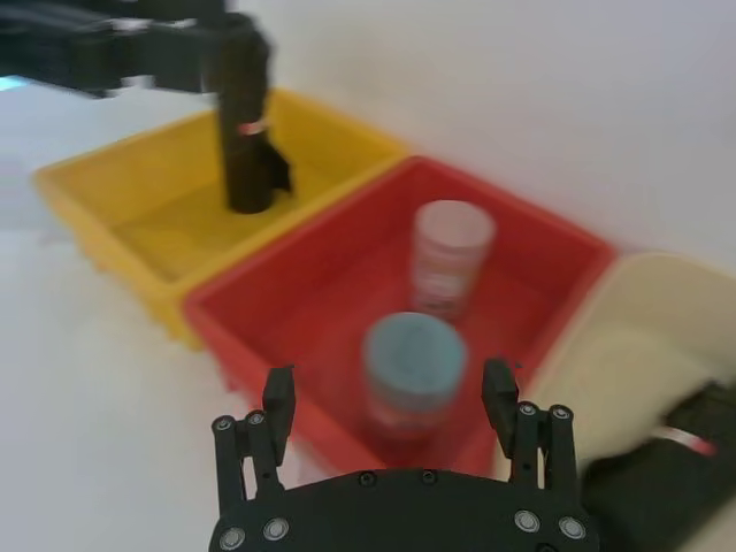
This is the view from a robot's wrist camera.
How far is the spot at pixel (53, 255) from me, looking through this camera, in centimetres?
Roughly 35.8 cm.
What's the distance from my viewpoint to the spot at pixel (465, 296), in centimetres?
It's roughly 32.9 cm from the lens.
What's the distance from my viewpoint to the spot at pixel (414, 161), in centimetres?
Looks like 37.8 cm.
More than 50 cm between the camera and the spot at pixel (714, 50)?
no
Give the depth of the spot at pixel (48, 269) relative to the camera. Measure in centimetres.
The spot at pixel (48, 269) sits about 34.8 cm away.
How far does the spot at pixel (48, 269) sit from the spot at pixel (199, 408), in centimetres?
I get 18.0 cm.
